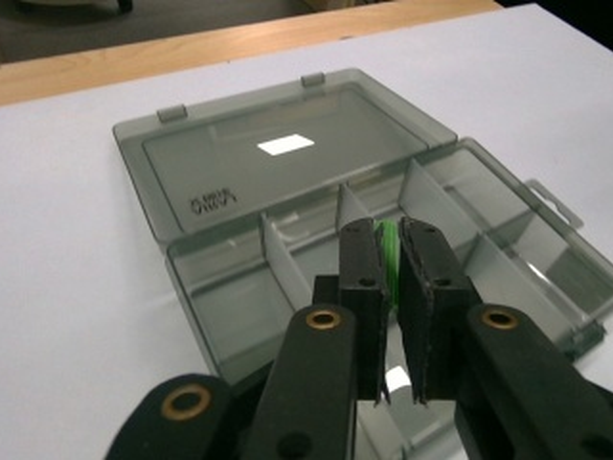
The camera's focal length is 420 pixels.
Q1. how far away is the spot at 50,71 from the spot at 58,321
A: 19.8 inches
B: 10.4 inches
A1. B

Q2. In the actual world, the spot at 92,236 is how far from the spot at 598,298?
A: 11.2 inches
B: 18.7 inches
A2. A

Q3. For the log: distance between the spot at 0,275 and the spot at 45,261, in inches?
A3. 0.8 inches.

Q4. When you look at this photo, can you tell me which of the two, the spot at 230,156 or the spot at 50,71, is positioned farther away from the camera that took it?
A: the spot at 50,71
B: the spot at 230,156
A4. A

